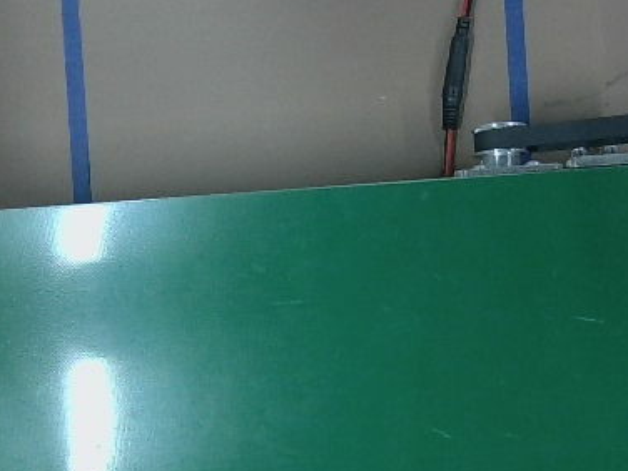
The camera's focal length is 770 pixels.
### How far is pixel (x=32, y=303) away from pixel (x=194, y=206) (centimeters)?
About 8.9 centimeters.

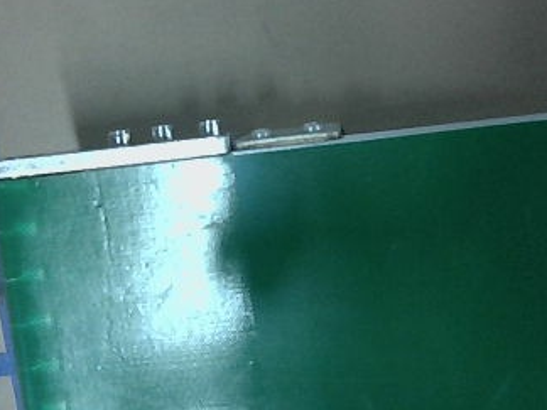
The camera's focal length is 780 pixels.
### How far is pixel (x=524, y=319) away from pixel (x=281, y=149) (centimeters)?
About 9.0 centimeters.

